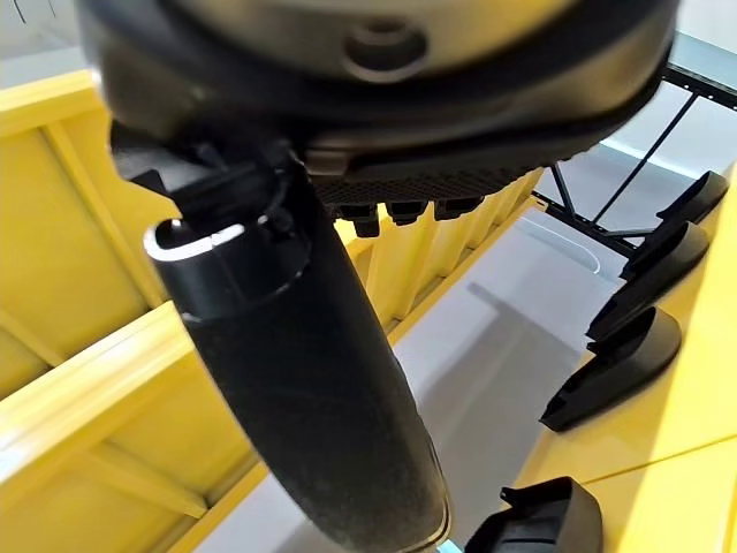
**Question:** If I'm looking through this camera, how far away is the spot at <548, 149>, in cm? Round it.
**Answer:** I'd say 5 centimeters.

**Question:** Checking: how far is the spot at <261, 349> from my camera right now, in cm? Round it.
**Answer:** Approximately 5 centimeters.

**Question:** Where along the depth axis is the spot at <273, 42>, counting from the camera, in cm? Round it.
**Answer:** I'd say 4 centimeters.

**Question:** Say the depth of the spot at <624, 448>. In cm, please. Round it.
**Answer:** The depth is 37 centimeters.

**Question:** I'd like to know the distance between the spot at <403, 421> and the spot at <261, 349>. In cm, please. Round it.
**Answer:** I'd say 3 centimeters.

